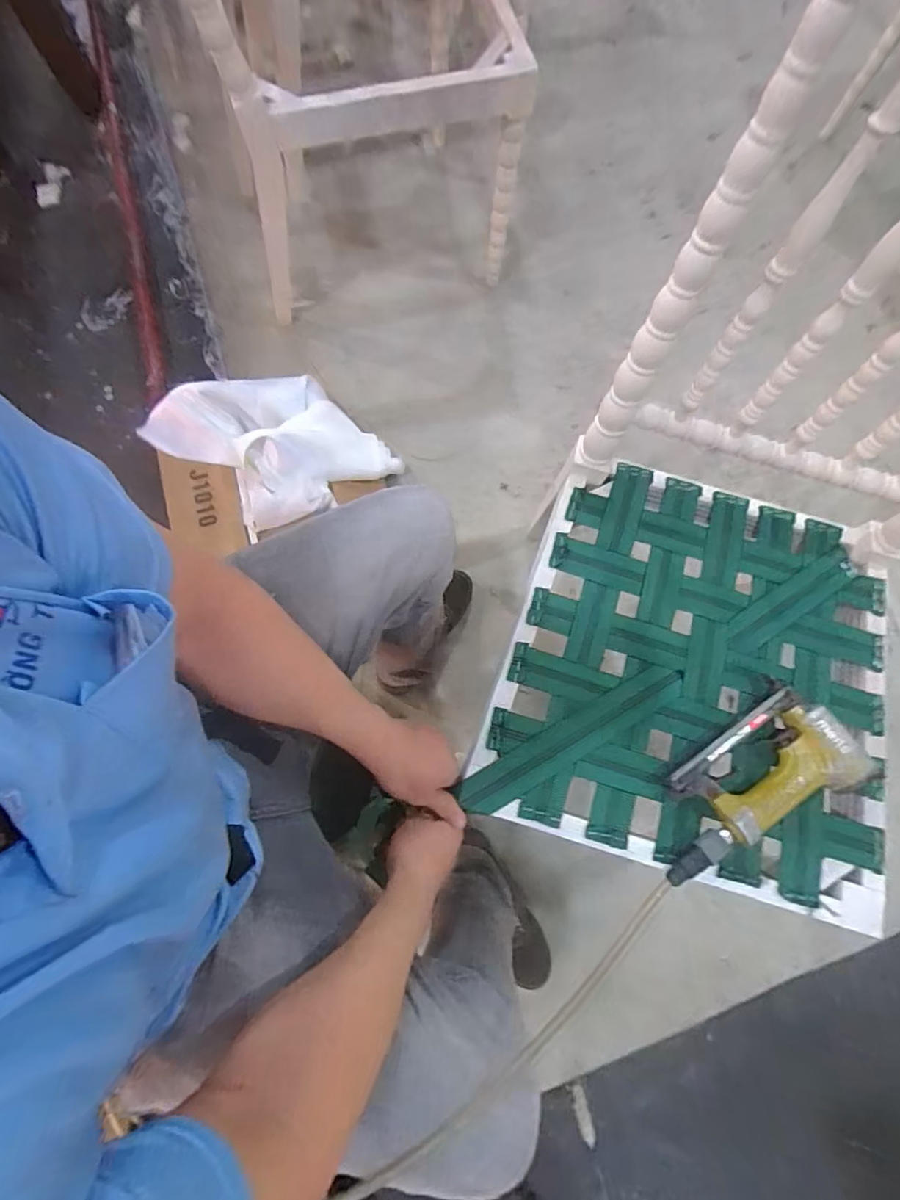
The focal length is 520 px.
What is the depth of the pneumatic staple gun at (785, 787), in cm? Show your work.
Opposite edges: (666, 879), (874, 763)
True span ~ 25.9 cm
Apparent span = sqrt((874 - 666)**2 + (879 - 763)**2) = 238 px
Distance = focal length * true span / apparent span = 520 * 25.9 / 238 = 56.6 cm
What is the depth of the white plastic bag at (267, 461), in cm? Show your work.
Opposite edges: (139, 429), (404, 466)
True span ~ 50.7 cm
Apparent span = sqrt((404 - 139)**2 + (466 - 429)**2) = 268 px
Distance = focal length * true span / apparent span = 520 * 50.7 / 268 = 98.4 cm
